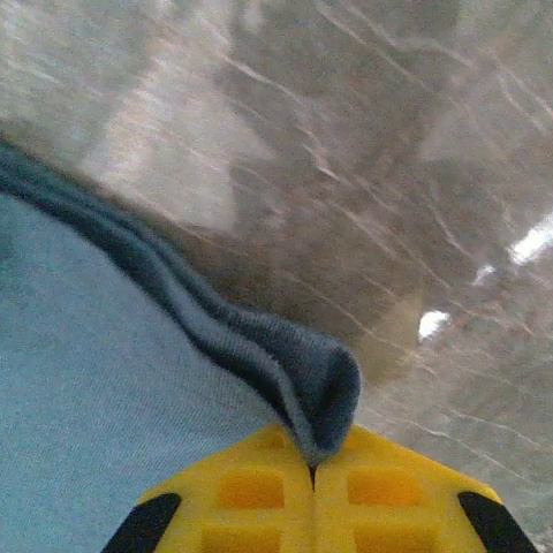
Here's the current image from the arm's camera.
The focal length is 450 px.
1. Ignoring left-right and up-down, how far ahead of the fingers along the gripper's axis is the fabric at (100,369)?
0.6 cm
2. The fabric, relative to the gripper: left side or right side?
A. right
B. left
B
